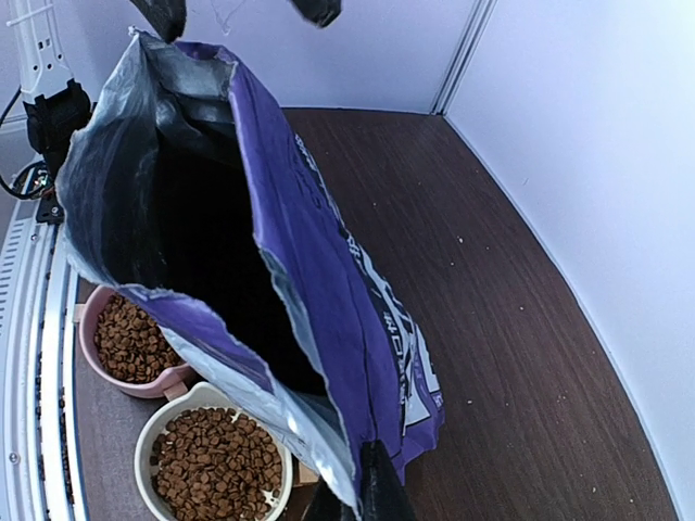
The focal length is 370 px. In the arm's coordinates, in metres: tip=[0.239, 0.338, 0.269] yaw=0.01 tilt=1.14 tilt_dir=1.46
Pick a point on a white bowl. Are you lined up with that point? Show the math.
White bowl: pixel (203, 395)
Spot straight below the gripper: (290, 496)
Error right in the picture ≈ -0.078 m
Error up in the picture ≈ 0.075 m
Picture right, in the arm's axes = (cos(yaw), sin(yaw)) = (cos(0.01), sin(0.01)) = (1.000, 0.010)
Picture up, in the arm's axes = (-sin(yaw), cos(yaw)) = (-0.010, 1.000)
Move = error right × picture right + error up × picture up = -0.078 × (1.000, 0.010) + 0.075 × (-0.010, 1.000) = (-0.079, 0.074) m
New position = tip + move = (0.239, 0.338) + (-0.079, 0.074) = (0.160, 0.412) m
Distance to move = √((-0.079)² + 0.074²) = 0.108 m
Lined up (within 0.02 m)? 0.108 ≥ 0.02, so no
